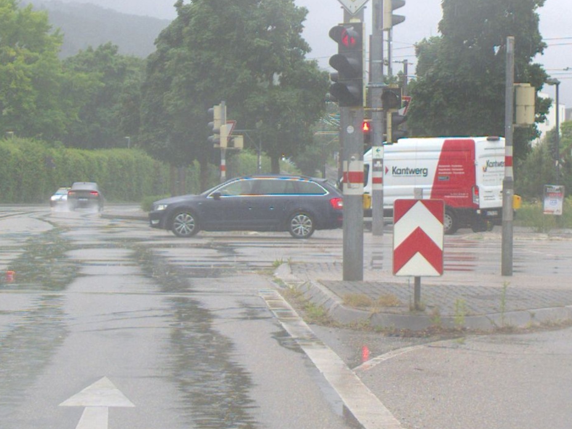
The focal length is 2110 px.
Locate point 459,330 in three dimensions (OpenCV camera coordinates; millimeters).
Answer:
(1677, 1110, 20505)

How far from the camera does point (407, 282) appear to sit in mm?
20804

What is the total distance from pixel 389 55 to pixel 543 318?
119 inches

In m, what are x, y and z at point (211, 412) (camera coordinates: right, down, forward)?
(-0.73, 1.94, 20.77)

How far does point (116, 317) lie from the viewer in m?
20.8

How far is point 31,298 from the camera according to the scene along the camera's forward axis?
938 inches

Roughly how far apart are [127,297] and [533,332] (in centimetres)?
541

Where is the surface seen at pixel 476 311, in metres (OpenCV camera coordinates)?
(1.85, 0.93, 20.52)

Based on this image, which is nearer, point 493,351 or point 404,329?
point 493,351

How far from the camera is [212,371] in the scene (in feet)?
68.1

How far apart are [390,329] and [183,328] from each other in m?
1.99

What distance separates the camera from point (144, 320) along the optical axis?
20.8 m

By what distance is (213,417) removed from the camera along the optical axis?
20.8 meters

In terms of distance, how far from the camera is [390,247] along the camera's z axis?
2081cm

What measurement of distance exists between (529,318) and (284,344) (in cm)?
338

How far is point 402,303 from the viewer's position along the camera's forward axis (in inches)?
838

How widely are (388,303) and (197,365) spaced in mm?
2047

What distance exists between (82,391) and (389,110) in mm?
7328

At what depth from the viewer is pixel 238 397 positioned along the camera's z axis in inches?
817
